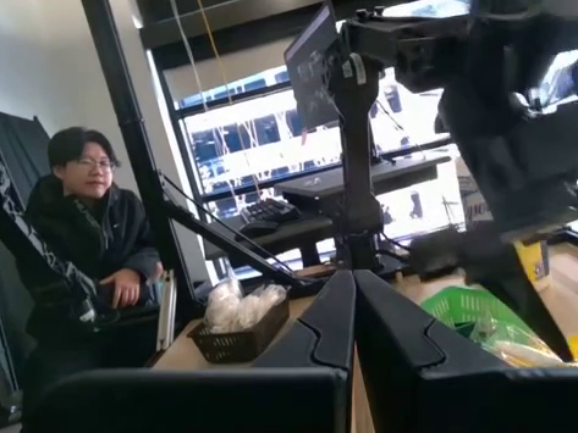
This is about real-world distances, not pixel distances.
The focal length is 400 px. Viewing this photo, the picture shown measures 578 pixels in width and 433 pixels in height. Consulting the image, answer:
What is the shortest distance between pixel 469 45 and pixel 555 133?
82 mm

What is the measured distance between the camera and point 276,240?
104.6 centimetres

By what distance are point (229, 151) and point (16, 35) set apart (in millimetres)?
1651

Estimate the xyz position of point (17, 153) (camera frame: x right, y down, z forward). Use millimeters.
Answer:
(-1629, -383, 2504)

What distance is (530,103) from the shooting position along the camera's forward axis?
0.238 meters

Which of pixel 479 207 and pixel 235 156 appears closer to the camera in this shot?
pixel 479 207

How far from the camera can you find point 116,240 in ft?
4.955

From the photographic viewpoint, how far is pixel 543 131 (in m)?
0.212

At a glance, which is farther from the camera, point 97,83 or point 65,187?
point 97,83

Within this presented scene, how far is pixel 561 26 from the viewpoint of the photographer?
20.6 centimetres

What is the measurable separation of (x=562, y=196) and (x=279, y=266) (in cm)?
59.1

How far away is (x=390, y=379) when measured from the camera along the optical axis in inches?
2.73

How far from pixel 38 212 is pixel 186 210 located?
872 millimetres

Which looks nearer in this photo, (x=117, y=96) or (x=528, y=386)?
(x=528, y=386)

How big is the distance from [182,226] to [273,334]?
0.302 m

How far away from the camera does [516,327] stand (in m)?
0.378

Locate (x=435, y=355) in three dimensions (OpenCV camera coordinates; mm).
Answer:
(23, 22, 60)

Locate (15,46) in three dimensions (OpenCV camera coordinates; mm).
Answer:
(-1850, -1153, 2818)

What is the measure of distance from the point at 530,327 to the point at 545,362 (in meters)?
0.096

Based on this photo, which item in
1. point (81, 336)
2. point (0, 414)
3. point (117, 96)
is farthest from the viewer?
point (0, 414)

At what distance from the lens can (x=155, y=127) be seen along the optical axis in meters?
3.288

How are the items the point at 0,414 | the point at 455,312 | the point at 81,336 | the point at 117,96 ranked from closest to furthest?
1. the point at 455,312
2. the point at 117,96
3. the point at 81,336
4. the point at 0,414

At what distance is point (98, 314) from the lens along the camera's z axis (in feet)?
2.891
